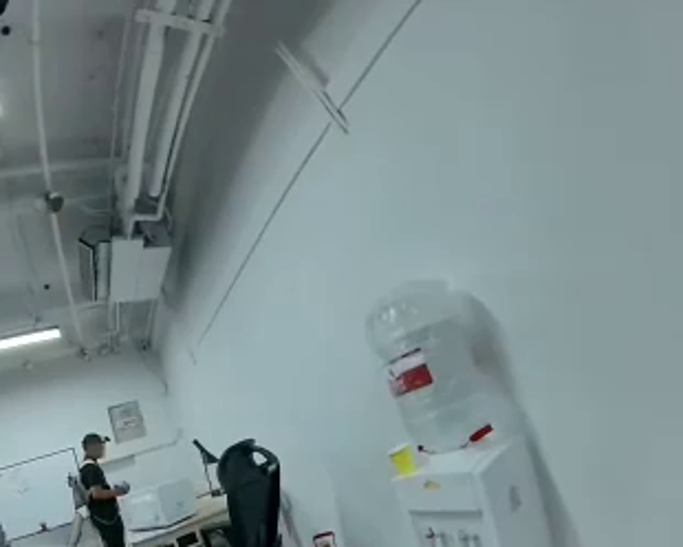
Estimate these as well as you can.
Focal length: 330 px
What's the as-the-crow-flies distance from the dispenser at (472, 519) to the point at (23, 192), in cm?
Estimated: 333.1 cm.
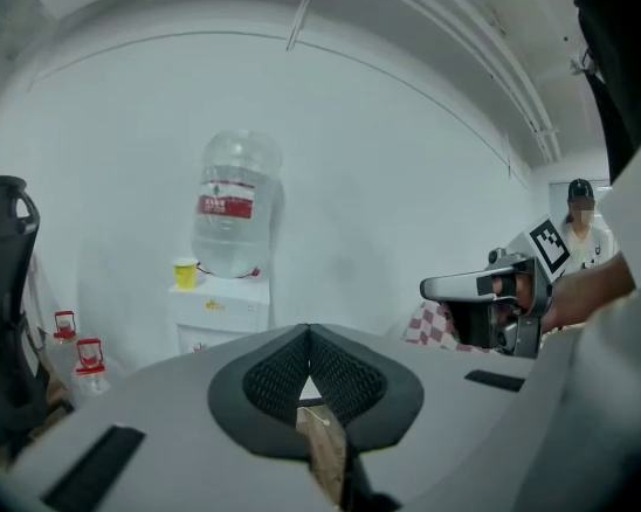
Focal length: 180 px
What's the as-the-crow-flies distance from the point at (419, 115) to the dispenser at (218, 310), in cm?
Estimated: 147.5 cm.
